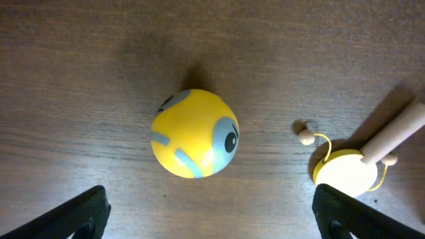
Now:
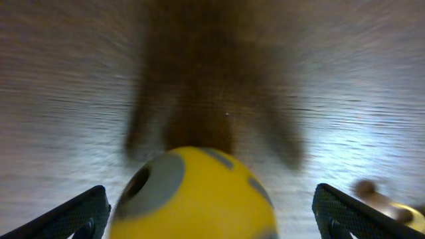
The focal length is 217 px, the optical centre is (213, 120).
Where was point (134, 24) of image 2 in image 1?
[168, 29]
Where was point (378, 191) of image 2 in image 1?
[307, 129]
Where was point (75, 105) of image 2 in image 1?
[132, 73]
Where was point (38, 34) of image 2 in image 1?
[120, 35]
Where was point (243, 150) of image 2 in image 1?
[224, 100]
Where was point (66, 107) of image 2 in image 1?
[126, 74]
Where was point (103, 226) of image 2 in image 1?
on the gripper
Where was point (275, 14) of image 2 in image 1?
[234, 24]
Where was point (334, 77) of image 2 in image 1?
[267, 55]
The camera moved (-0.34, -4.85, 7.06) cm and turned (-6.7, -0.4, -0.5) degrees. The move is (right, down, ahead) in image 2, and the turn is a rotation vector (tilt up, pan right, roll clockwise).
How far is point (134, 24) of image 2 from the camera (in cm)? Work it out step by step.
Same point in image 1: (168, 29)
Lens distortion: small
Corrected for the turn = (168, 29) rotated by (6.7, 0.4, 0.5) degrees = (168, -3)
Disparity in x = 168 - 134 = 34 px
Pixels from centre = 168 - 213 = -45 px
Depth = (focal length × move right - pixels from centre × move ahead) / disparity = (217 × (-0.34) - (-45) × 7.06) / 34 = (-73.78 - (-317.7)) / 34 = 243.92 / 34 = 7.2 cm
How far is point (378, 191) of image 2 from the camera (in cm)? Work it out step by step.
Same point in image 1: (307, 129)
Lens distortion: small
Corrected for the turn = (307, 129) rotated by (6.7, 0.4, 0.5) degrees = (309, 104)
Disparity in y = 104 - 191 = -87 px
Pixels from centre = 104 - 120 = -16 px
Depth = (focal length × move down - pixels from centre × move ahead) / disparity = (217 × (-4.85) - (-16) × 7.06) / (-87) = (-1052.45 - (-112.96)) / (-87) = -939.49 / (-87) = 10.8 cm
